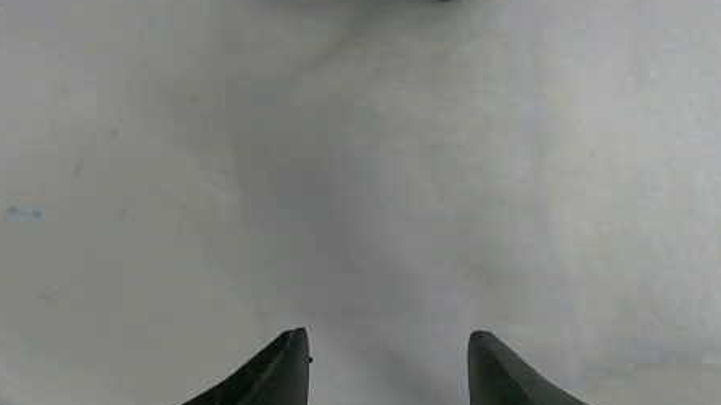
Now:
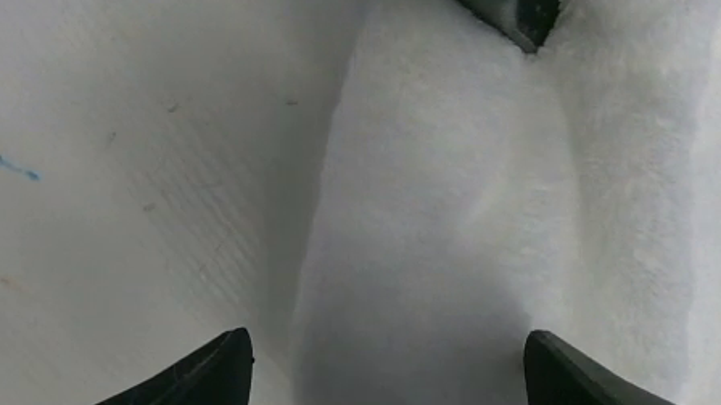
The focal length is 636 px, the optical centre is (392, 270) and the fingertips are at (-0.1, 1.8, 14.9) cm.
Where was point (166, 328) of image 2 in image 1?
[163, 299]
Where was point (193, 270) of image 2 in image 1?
[168, 248]
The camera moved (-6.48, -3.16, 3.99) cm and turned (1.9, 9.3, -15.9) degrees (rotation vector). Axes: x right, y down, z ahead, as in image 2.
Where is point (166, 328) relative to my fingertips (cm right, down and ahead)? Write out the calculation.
In image 1: (163, 299)
Lens distortion: small
Corrected for the turn = (163, 299) rotated by (-1.9, -9.3, 15.9) degrees = (37, 239)
Disparity in x = 37 - 166 = -129 px
Pixels from centre = 37 - 392 = -355 px
Depth = (focal length * move right - pixels from centre * move ahead) / disparity = (636 * (-6.48) - (-355) * 3.99) / (-129) = (-4121.28 - (-1416.45)) / (-129) = -2704.83 / (-129) = 21.0 cm
Right of the camera = (x - centre x) * depth / focal length = (166 - 392) * 21.0 / 636 = -7.5 cm
Down from the camera = (y - centre y) * depth / focal length = (328 - 270) * 21.0 / 636 = 1.9 cm
Offset = (right, down, depth) - fingertips = (-7.5, 1.9, 21.0) - (-0.1, 1.8, 14.9) = (-7.4, 0.1, 6.1) cm
Between the fingers? no
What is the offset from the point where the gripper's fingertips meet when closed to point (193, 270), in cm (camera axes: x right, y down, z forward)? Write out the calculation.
In image 1: (168, 248)
Lens distortion: small
Corrected for the turn = (168, 248) rotated by (-1.9, -9.3, 15.9) degrees = (59, 188)
Disparity in x = 59 - 193 = -134 px
Pixels from centre = 59 - 392 = -333 px
Depth = (focal length * move right - pixels from centre * move ahead) / disparity = (636 * (-6.48) - (-333) * 3.99) / (-134) = (-4121.28 - (-1328.67)) / (-134) = -2792.61 / (-134) = 20.8 cm
Right of the camera = (x - centre x) * depth / focal length = (193 - 392) * 20.8 / 636 = -6.5 cm
Down from the camera = (y - centre y) * depth / focal length = (270 - 270) * 20.8 / 636 = 0.0 cm
Offset = (right, down, depth) - fingertips = (-6.5, 0.0, 20.8) - (-0.1, 1.8, 14.9) = (-6.4, -1.8, 5.9) cm
Between the fingers? no
